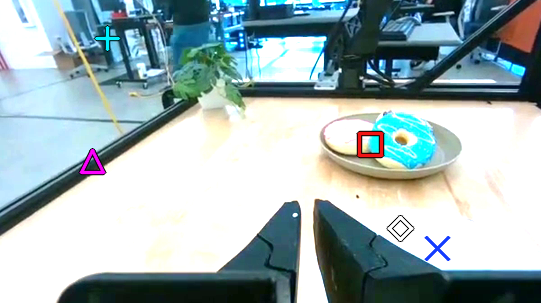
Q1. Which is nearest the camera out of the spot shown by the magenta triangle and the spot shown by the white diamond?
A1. The spot shown by the white diamond is closer to the camera.

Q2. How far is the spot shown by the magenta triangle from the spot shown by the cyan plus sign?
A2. Close to 161.8 inches.

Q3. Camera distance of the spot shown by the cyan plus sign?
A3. Close to 150.2 inches.

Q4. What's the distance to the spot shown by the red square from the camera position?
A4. I'd say 15.3 inches.

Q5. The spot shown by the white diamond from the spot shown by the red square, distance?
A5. Best guess: 5.5 inches.

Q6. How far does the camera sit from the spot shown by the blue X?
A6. The camera is 10.2 inches from the spot shown by the blue X.

